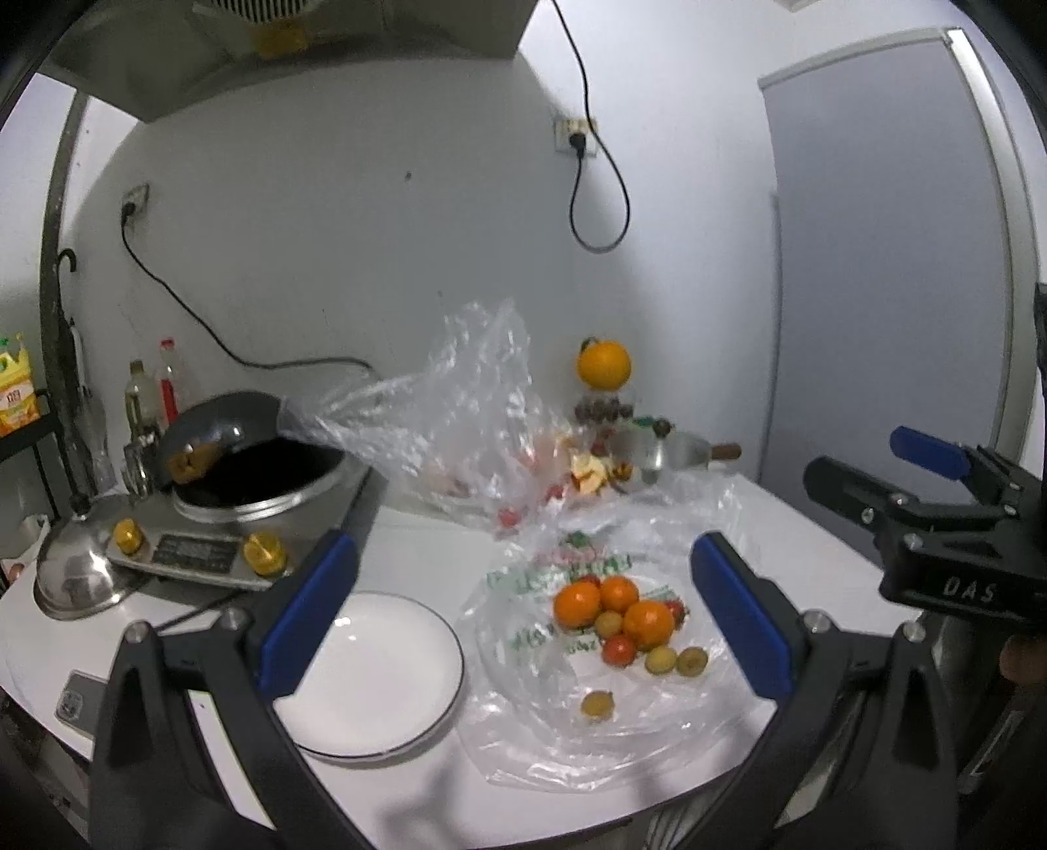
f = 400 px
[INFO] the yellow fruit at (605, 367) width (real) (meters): 0.097
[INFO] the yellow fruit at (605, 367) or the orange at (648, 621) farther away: yellow fruit
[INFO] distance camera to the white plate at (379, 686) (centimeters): 25.6
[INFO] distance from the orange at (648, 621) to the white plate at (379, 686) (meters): 0.227
